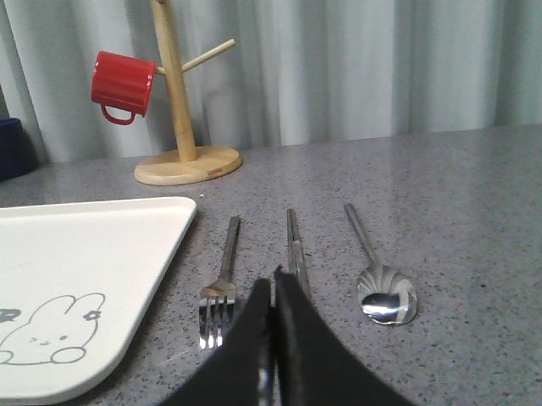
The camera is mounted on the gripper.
[request] Stitching this image onto the right end of a panorama, would the tray near (83,266) sit nearer the stitch line than the far edge?
[reply] yes
[request] A card covers exactly one half of the image, right or left. Which half must it be if the part of the tray near (83,266) is hidden?
[reply] left
[request] With columns numbered from the right edge, is the column shift that would bring the spoon near (386,295) to the centre positive or negative?
[reply] positive
